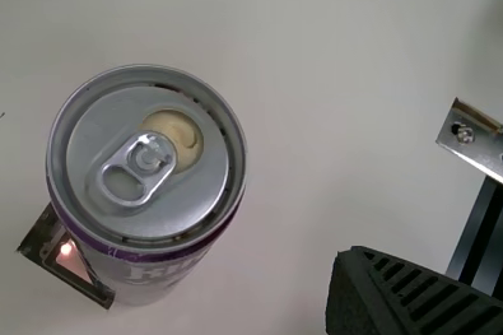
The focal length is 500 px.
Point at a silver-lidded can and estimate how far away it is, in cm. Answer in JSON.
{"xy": [145, 167], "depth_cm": 13.4}
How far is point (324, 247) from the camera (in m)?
0.296
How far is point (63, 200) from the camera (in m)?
0.131
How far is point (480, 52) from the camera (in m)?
0.344
